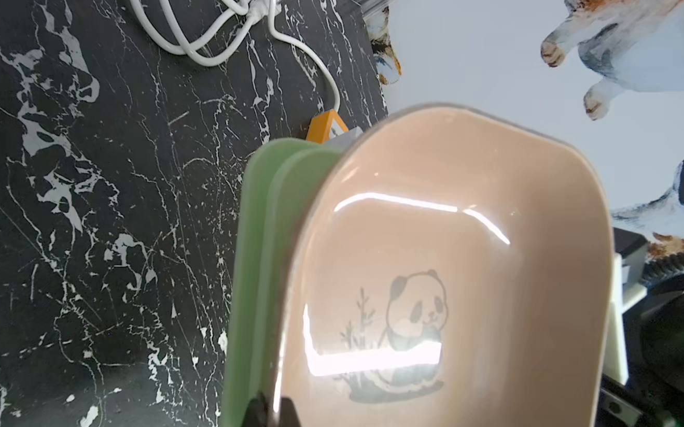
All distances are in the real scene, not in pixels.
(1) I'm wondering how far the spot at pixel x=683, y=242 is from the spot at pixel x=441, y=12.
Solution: 19.7 inches
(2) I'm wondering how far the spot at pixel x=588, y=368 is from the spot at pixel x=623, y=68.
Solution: 22.8 inches
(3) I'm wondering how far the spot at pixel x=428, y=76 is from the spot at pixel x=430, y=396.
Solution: 25.7 inches
